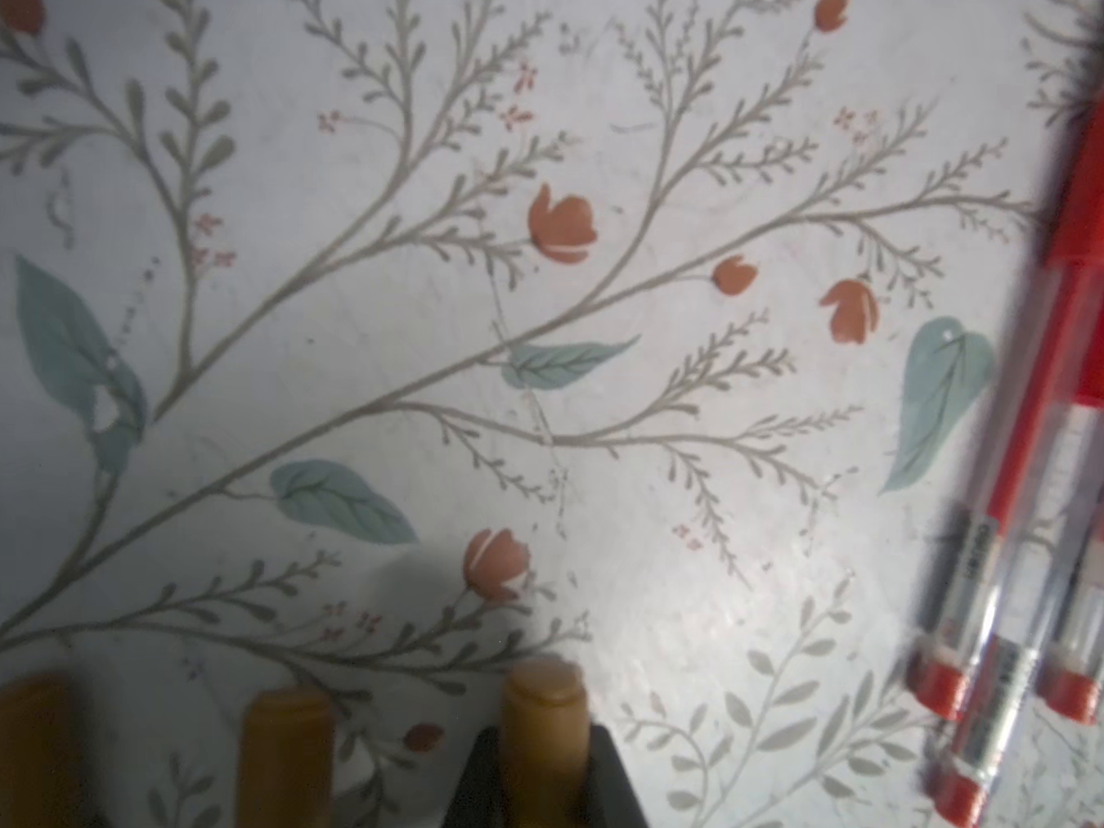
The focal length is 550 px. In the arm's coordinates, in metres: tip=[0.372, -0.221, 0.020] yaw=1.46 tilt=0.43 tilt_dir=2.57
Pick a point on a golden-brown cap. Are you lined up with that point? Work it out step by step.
Golden-brown cap: at (544, 708)
Going straight down, the gripper lands at: (538, 754)
Offset right in the picture ≈ -0.003 m
Offset up in the picture ≈ 0.019 m
Picture right, in the arm's axes = (cos(yaw), sin(yaw)) = (cos(1.46), sin(1.46)) = (0.111, 0.994)
Picture up, in the arm's axes = (-sin(yaw), cos(yaw)) = (-0.994, 0.111)
Move = offset right × picture right + offset up × picture up = -0.003 × (0.111, 0.994) + 0.019 × (-0.994, 0.111) = (-0.019, -0.001) m
New position = tip + move = (0.372, -0.221) + (-0.019, -0.001) = (0.353, -0.222) m
Distance to move = √((-0.019)² + (-0.001)²) = 0.019 m
Lined up (within 0.02 m)? 0.019 < 0.02, so yes
